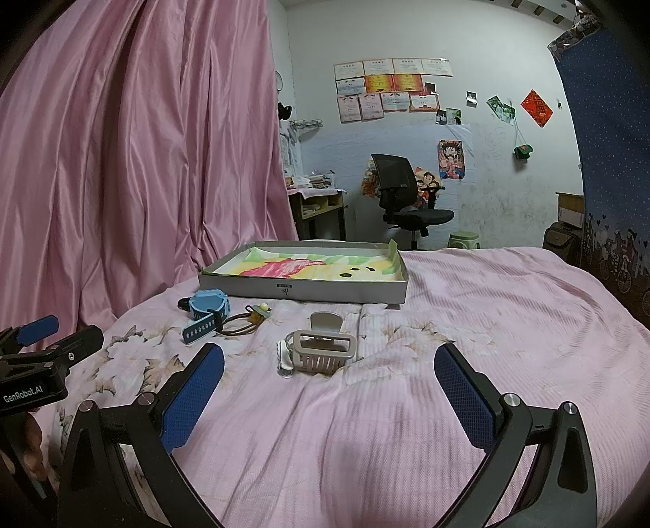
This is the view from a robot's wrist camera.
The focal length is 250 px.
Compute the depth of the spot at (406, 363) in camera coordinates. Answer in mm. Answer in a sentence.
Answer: I'd estimate 215 mm.
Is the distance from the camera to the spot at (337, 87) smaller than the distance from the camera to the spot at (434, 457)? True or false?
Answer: false
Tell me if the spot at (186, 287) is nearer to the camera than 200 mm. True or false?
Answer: false
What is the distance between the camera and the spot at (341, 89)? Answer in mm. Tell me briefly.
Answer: Somewhere near 1899 mm.
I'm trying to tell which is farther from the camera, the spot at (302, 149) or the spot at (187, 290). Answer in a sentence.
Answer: The more distant is the spot at (302, 149).
